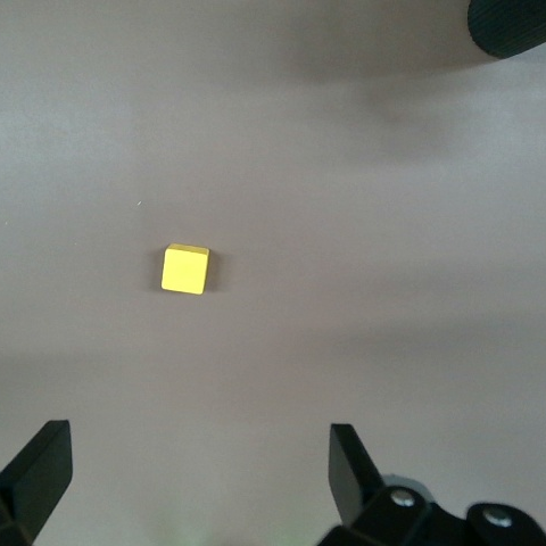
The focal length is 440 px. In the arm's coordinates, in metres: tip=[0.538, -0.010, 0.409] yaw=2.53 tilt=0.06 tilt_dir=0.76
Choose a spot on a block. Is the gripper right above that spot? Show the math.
Block: pixel (187, 262)
Spot straight below the gripper: (225, 265)
Gap right in the picture ~ -0.045 m
Gap up in the picture ~ 0.011 m
Picture right, in the arm's axes = (cos(yaw), sin(yaw)) = (cos(2.53), sin(2.53)) = (-0.819, 0.574)
Picture up, in the arm's axes = (-sin(yaw), cos(yaw)) = (-0.574, -0.819)
Move = gap right * picture right + gap up * picture up = -0.045 * (-0.819, 0.574) + 0.011 * (-0.574, -0.819) = (0.031, -0.035) m
Target = tip + move = (0.538, -0.010) + (0.031, -0.035) = (0.569, -0.045) m
Length of the move = sqrt(0.031**2 + (-0.035)**2) = 0.047 m
Lined up (within 0.02 m)? 0.047 >= 0.02, so no
